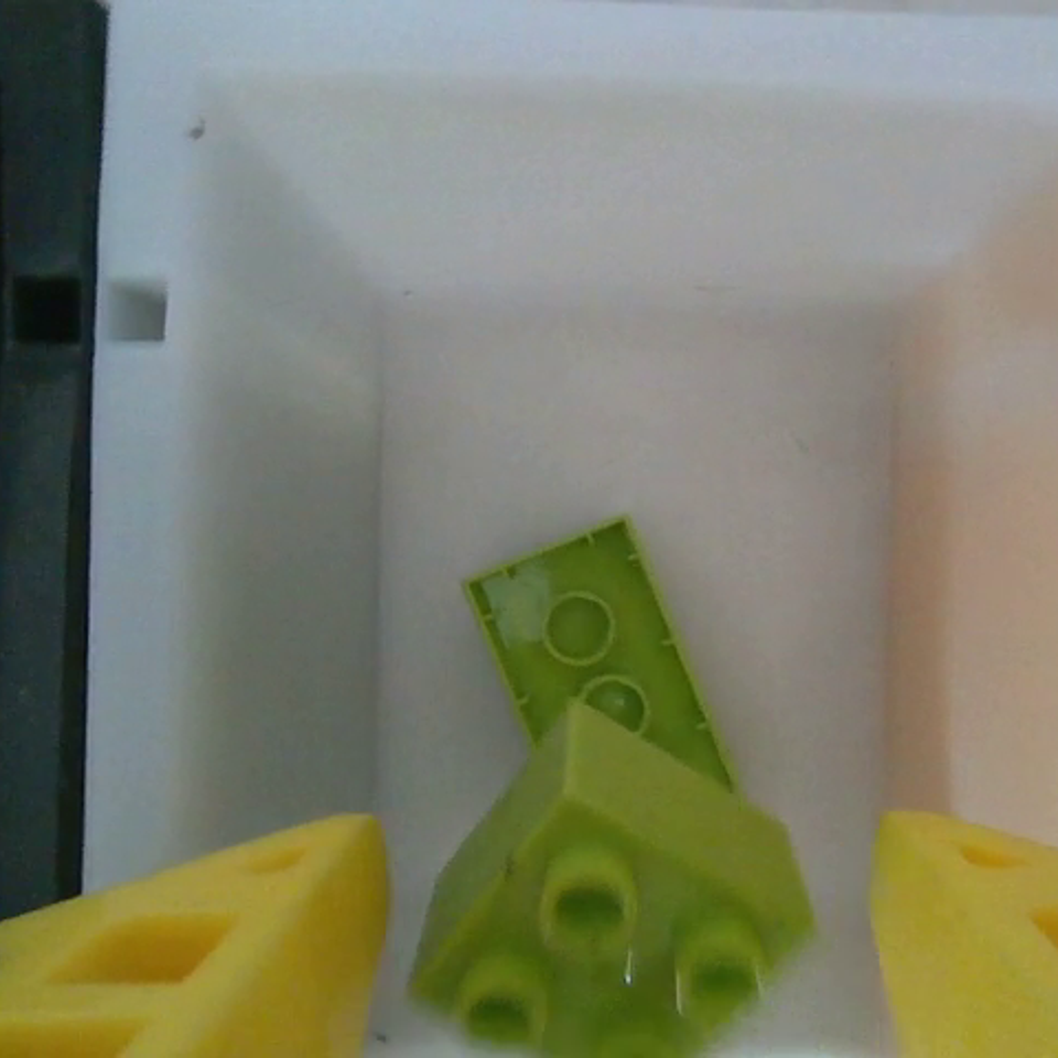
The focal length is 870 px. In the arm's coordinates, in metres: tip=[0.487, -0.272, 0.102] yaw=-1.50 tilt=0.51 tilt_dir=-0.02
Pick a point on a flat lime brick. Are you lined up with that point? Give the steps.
Flat lime brick: at (596, 646)
Going straight down, the gripper lands at: (627, 859)
Error right in the image ~ -0.002 m
Error up in the image ~ 0.017 m
Image right, in the arm's axes = (cos(yaw), sin(yaw)) = (cos(-1.50), sin(-1.50)) = (0.071, -0.997)
Image up, in the arm's axes = (-sin(yaw), cos(yaw)) = (0.997, 0.071)
Move = error right * image right + error up * image up = -0.002 * (0.071, -0.997) + 0.017 * (0.997, 0.071) = (0.017, 0.003) m
Goal = tip + move = (0.487, -0.272) + (0.017, 0.003) = (0.504, -0.269) m
Distance to move = sqrt(0.017**2 + 0.003**2) = 0.017 m
Lined up (within 0.02 m)? 0.017 < 0.02, so yes
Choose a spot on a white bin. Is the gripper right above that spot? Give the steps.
White bin: at (261, 223)
Going straight down, the gripper lands at: (627, 859)
Error right in the image ~ -0.044 m
Error up in the image ~ 0.074 m
Image right, in the arm's axes = (cos(yaw), sin(yaw)) = (cos(-1.50), sin(-1.50)) = (0.071, -0.997)
Image up, in the arm's axes = (-sin(yaw), cos(yaw)) = (0.997, 0.071)
Move = error right * image right + error up * image up = -0.044 * (0.071, -0.997) + 0.074 * (0.997, 0.071) = (0.071, 0.049) m
Goal = tip + move = (0.487, -0.272) + (0.071, 0.049) = (0.558, -0.223) m
Distance to move = sqrt(0.071**2 + 0.049**2) = 0.086 m
Lined up (within 0.02 m)? 0.086 >= 0.02, so no
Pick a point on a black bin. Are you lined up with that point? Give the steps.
Black bin: at (25, 508)
Going straight down, the gripper lands at: (627, 859)
Error right in the image ~ -0.063 m
Error up in the image ~ 0.038 m
Image right, in the arm's axes = (cos(yaw), sin(yaw)) = (cos(-1.50), sin(-1.50)) = (0.071, -0.997)
Image up, in the arm's axes = (-sin(yaw), cos(yaw)) = (0.997, 0.071)
Move = error right * image right + error up * image up = -0.063 * (0.071, -0.997) + 0.038 * (0.997, 0.071) = (0.033, 0.066) m
Goal = tip + move = (0.487, -0.272) + (0.033, 0.066) = (0.520, -0.206) m
Distance to move = sqrt(0.033**2 + 0.066**2) = 0.074 m
Lined up (within 0.02 m)? 0.074 >= 0.02, so no
